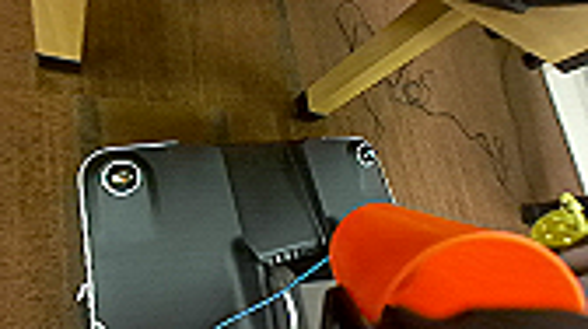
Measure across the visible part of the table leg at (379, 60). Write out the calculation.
True span ≈ 9.2 cm
Opposite edges: (368, 43), (387, 72)
Span in pixels = √((387 - 368)² + (72 - 43)²) = 35 px
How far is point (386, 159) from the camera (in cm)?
132.1
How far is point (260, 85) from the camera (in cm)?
103.8
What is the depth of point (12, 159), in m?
0.645
